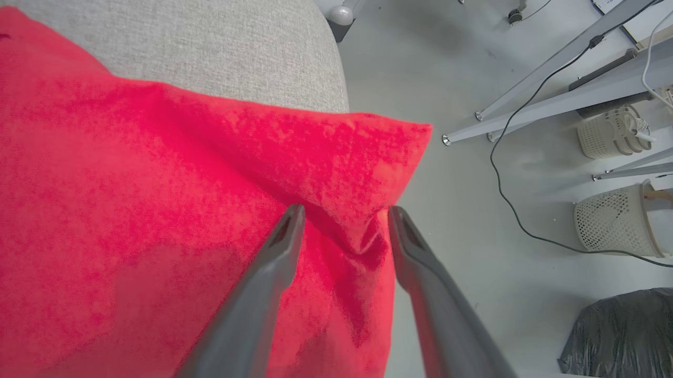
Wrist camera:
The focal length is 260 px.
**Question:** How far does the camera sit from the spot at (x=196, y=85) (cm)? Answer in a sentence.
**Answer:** The distance from the camera to the spot at (x=196, y=85) is 16.8 cm.

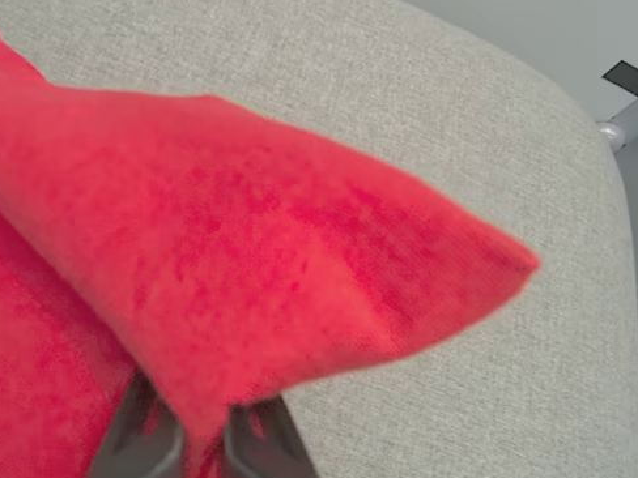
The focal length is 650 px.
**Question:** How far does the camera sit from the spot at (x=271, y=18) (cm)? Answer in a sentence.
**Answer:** The distance from the camera to the spot at (x=271, y=18) is 33.7 cm.

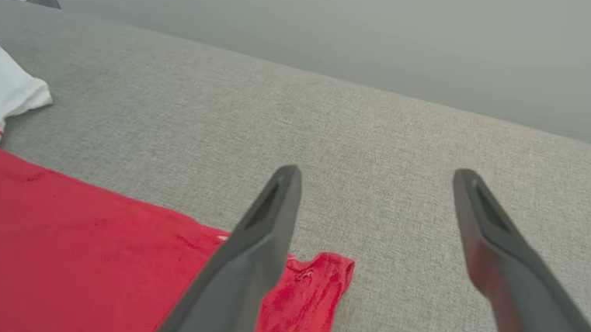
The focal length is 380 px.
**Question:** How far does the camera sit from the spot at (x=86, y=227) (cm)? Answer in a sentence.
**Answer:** The distance from the camera to the spot at (x=86, y=227) is 26.6 cm.

